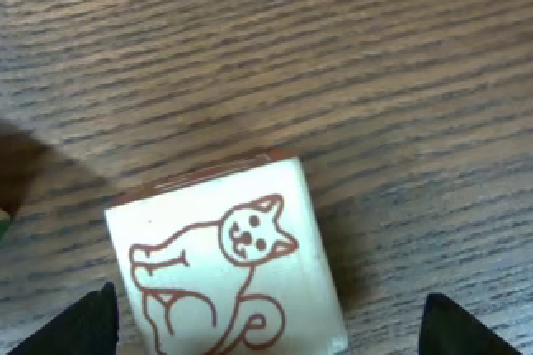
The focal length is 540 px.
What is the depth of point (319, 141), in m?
0.111
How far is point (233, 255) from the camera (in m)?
0.076
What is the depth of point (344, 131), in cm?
11.1
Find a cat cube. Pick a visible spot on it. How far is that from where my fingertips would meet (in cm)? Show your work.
Where the fingertips would meet: pixel (267, 319), depth ≈ 9.5 cm
Cat cube: pixel (213, 230), depth ≈ 7.6 cm
Ahead = object depth − fingertip depth = 7.6 − 9.5 = -1.9 cm
Right of the fingertips ≈ -0.8 cm
Down from the fingertips ≈ -2.0 cm
Total distance = √(ahead² + right² + down²) = √((-1.9)² + (-0.8)² + (-2.0)²) = 2.9 cm
